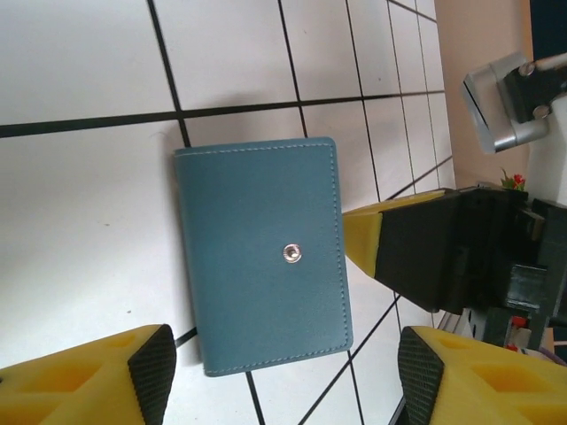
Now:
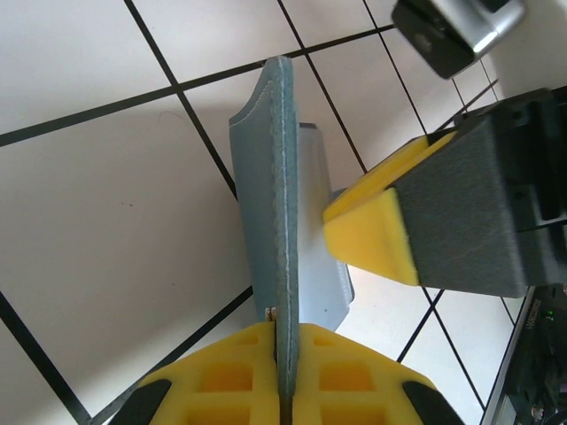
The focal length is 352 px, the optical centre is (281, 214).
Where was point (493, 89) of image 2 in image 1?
[437, 171]
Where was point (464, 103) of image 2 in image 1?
[414, 175]
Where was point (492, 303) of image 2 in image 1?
[396, 361]
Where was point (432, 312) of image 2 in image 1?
[349, 365]
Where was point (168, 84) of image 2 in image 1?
[171, 109]
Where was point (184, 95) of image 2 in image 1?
[184, 122]
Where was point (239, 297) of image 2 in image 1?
[189, 332]
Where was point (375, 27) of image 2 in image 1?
[360, 95]
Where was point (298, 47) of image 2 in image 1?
[295, 97]
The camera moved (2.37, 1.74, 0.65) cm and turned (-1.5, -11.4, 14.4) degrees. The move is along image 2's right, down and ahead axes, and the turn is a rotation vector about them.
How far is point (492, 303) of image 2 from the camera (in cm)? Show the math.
Same point in image 1: (396, 361)
Lens distortion: small
Corrected for the turn = (396, 361) rotated by (1.5, 11.4, -14.4) degrees = (514, 319)
Shift in x = 514 - 492 = 22 px
Pixels from centre = 514 - 281 = 233 px
Depth = (focal length * move right - pixels from centre * move ahead) / shift = (352 * 2.37 - 233 * 0.65) / 22 = (834.24 - 151.45) / 22 = 682.79 / 22 = 31.0 cm
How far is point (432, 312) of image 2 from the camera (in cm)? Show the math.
Same point in image 1: (349, 365)
Lens distortion: small
Corrected for the turn = (349, 365) rotated by (1.5, 11.4, -14.4) degrees = (461, 333)
Shift in x = 461 - 432 = 29 px
Pixels from centre = 461 - 281 = 180 px
Depth = (focal length * move right - pixels from centre * move ahead) / shift = (352 * 2.37 - 180 * 0.65) / 29 = (834.24 - 117) / 29 = 717.24 / 29 = 24.7 cm
